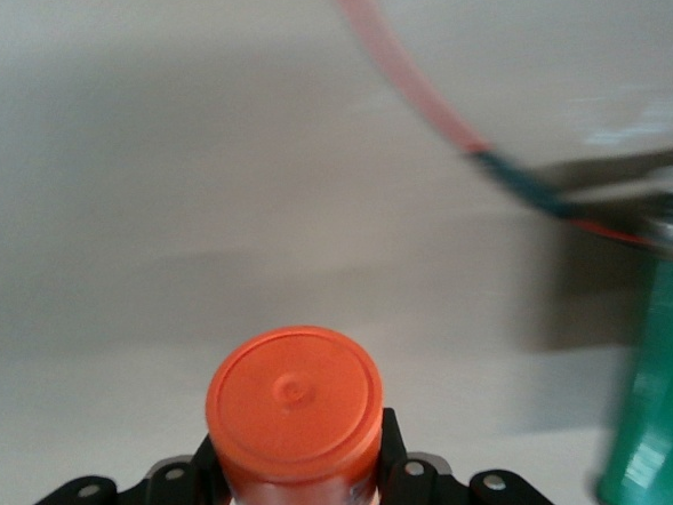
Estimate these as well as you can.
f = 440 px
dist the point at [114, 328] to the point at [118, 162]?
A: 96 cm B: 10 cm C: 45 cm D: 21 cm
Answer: B
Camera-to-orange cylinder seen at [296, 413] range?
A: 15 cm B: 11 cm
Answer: B
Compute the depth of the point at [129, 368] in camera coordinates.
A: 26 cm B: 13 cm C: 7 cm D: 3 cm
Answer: A
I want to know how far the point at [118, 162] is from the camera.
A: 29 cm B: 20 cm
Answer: B
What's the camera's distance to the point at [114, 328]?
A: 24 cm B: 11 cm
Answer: A
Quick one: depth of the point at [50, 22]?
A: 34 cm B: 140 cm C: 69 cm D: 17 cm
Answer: D
